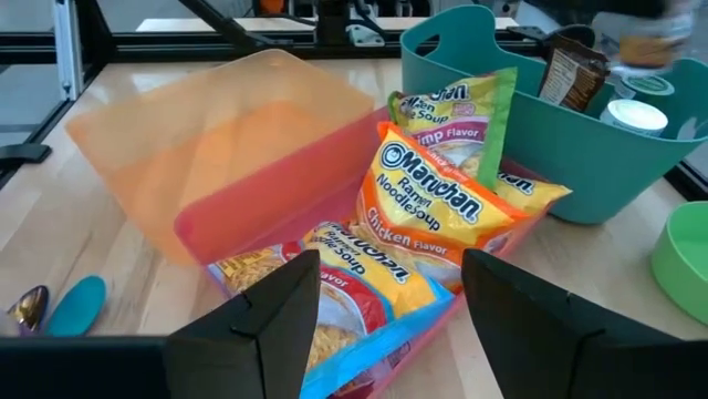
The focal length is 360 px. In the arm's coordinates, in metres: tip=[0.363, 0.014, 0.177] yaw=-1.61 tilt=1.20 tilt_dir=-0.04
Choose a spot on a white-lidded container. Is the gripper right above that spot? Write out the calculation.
White-lidded container: at (633, 114)
Going straight down, the gripper lands: below the picture
Gap right in the picture: about 0.220 m
Gap up in the picture: about 0.197 m
Picture right, in the arm's axes = (cos(yaw), sin(yaw)) = (cos(-1.61), sin(-1.61)) = (-0.039, -0.999)
Picture up, in the arm's axes = (-sin(yaw), cos(yaw)) = (0.999, -0.039)
Move = gap right * picture right + gap up * picture up = 0.220 * (-0.039, -0.999) + 0.197 * (0.999, -0.039) = (0.188, -0.227) m
New position = tip + move = (0.363, 0.014) + (0.188, -0.227) = (0.551, -0.213) m
Distance to move = sqrt(0.188^2 + (-0.227)^2) = 0.295 m
Lined up (within 0.02 m)? 0.295 >= 0.02, so no
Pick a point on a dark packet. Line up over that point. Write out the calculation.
Dark packet: at (572, 70)
Going straight down, the gripper lands: below the picture
Gap right in the picture: about 0.216 m
Gap up in the picture: about 0.298 m
Picture right, in the arm's axes = (cos(yaw), sin(yaw)) = (cos(-1.61), sin(-1.61)) = (-0.039, -0.999)
Picture up, in the arm's axes = (-sin(yaw), cos(yaw)) = (0.999, -0.039)
Move = gap right * picture right + gap up * picture up = 0.216 * (-0.039, -0.999) + 0.298 * (0.999, -0.039) = (0.289, -0.227) m
New position = tip + move = (0.363, 0.014) + (0.289, -0.227) = (0.652, -0.213) m
Distance to move = sqrt(0.289^2 + (-0.227)^2) = 0.367 m
Lined up before the move (within 0.02 m)? 0.367 >= 0.02, so no
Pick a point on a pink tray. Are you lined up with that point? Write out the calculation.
Pink tray: at (266, 194)
Going straight down, the gripper lands: below the picture
Gap right in the picture: about -0.090 m
Gap up in the picture: about 0.165 m
Picture right, in the arm's axes = (cos(yaw), sin(yaw)) = (cos(-1.61), sin(-1.61)) = (-0.039, -0.999)
Picture up, in the arm's axes = (-sin(yaw), cos(yaw)) = (0.999, -0.039)
Move = gap right * picture right + gap up * picture up = -0.090 * (-0.039, -0.999) + 0.165 * (0.999, -0.039) = (0.168, 0.083) m
New position = tip + move = (0.363, 0.014) + (0.168, 0.083) = (0.531, 0.097) m
Distance to move = sqrt(0.168^2 + 0.083^2) = 0.187 m
Lined up (within 0.02 m)? 0.187 >= 0.02, so no
